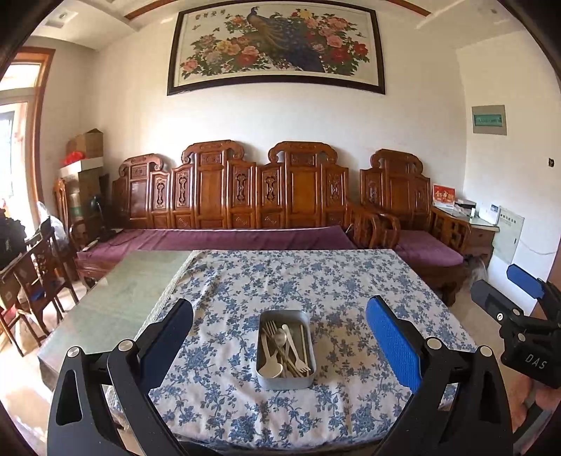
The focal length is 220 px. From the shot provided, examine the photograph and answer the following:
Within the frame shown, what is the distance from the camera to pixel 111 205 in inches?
61.30

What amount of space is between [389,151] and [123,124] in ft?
7.82

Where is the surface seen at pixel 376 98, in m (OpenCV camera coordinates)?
(0.784, -1.152, 1.363)

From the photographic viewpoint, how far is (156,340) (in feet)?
0.24

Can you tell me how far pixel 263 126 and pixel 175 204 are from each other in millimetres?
933

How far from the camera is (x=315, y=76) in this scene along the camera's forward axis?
4.301 ft

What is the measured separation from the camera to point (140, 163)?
151.3cm

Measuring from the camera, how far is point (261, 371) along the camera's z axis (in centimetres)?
38.7

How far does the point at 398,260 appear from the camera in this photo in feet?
2.92

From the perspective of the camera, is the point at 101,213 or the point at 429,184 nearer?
the point at 101,213

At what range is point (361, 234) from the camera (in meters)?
1.26

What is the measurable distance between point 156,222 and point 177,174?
0.44m

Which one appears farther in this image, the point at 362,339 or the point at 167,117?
the point at 167,117

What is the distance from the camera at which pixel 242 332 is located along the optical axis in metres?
0.53

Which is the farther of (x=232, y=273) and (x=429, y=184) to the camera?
(x=429, y=184)

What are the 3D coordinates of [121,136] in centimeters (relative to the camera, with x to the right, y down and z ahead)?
(-149.2, -95.8, 144.3)

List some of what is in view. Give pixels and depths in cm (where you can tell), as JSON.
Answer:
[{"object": "blue-flowered tablecloth", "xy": [316, 281], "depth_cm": 75.9}, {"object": "grey metal tray", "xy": [286, 381], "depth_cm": 35.3}, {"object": "glass-topped table", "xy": [116, 302]}, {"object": "armchair", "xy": [421, 245], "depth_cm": 124.6}]

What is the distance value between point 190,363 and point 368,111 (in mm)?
1896
